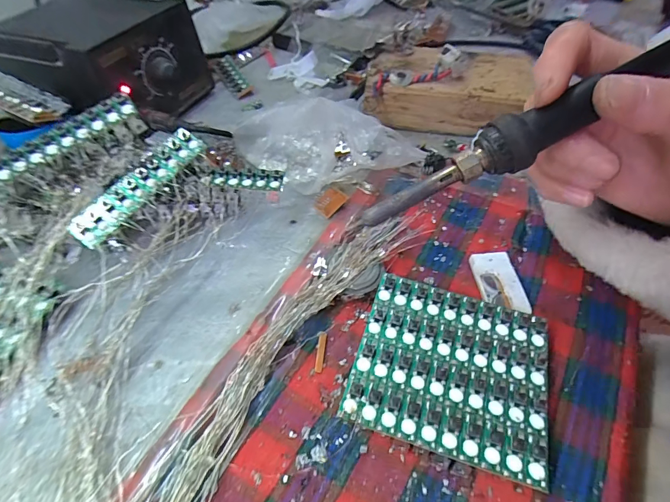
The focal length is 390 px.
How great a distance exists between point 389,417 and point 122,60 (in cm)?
31.4

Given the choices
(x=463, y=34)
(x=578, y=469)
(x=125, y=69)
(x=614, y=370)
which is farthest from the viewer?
(x=463, y=34)

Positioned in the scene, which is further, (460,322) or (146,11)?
(146,11)

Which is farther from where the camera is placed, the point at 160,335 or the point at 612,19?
the point at 612,19

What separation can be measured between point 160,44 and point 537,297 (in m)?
0.343

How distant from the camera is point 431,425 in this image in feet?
0.606

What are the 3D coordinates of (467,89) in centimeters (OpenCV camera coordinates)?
(11.3, -13.8, 33.5)

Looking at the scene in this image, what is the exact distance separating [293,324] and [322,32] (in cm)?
35.5

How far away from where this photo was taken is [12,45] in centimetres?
30.1

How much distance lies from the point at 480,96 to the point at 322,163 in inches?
5.73

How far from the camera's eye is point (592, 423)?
0.197 m

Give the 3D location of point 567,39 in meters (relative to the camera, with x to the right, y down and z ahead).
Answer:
(0.095, -0.086, 0.161)

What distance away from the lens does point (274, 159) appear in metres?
0.321

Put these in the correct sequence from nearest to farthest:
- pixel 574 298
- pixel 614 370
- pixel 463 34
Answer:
pixel 614 370
pixel 574 298
pixel 463 34

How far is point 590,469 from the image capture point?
0.185 metres

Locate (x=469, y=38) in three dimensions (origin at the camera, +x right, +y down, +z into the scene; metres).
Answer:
(0.166, -0.263, 0.486)

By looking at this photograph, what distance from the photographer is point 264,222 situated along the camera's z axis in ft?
0.942

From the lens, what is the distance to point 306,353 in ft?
0.725

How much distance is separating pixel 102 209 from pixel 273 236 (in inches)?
4.18

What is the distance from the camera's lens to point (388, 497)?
0.179 metres

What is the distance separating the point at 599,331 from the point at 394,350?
12.6 cm

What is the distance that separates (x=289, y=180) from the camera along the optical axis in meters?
0.312
